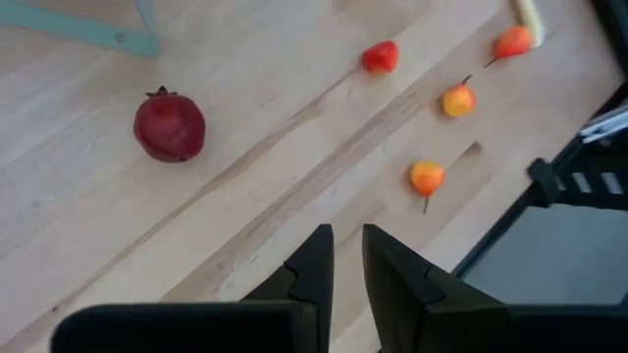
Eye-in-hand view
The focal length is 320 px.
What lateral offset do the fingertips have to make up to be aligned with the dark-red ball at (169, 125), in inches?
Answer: From here, 4.3in left.
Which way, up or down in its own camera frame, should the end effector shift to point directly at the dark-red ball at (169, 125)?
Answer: It's up.
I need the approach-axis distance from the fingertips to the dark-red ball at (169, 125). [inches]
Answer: Around 4.6in to go.
